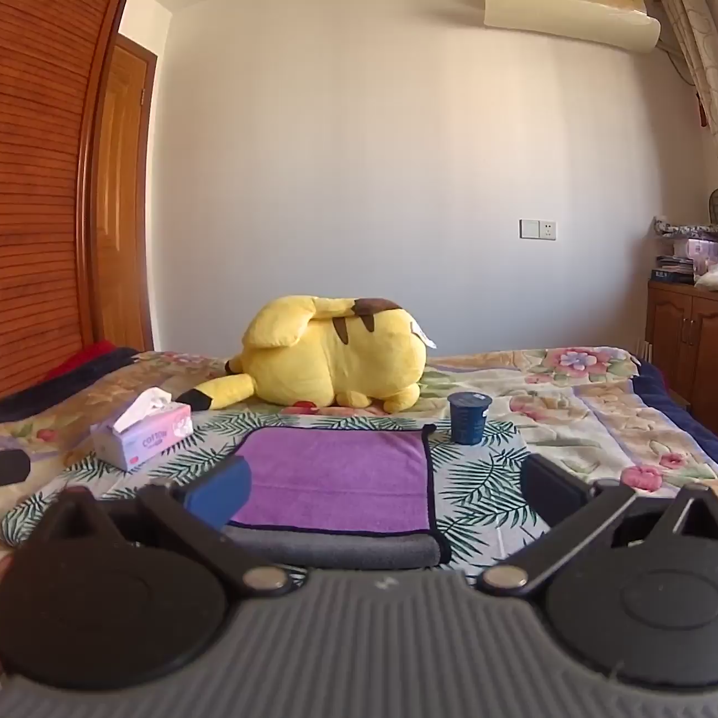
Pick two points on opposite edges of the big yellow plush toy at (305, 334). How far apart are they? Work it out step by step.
Real span ≈ 20.8 cm
Opposite edges: (305, 401), (306, 296)
Span in the image = √((306 − 305)² + (401 − 296)²) = 105 px
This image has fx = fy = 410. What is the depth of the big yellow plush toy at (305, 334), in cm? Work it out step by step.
Distance = focal length × real span ÷ span in the image = 410 × 20.8 ÷ 105 = 81.2 cm
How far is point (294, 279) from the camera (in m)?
1.757
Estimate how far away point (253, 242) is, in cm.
172.8
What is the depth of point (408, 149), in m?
1.570
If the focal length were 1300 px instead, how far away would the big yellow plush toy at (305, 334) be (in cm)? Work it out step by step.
Distance = focal length × real span ÷ span in the image = 1300 × 20.8 ÷ 105 = 257.5 cm
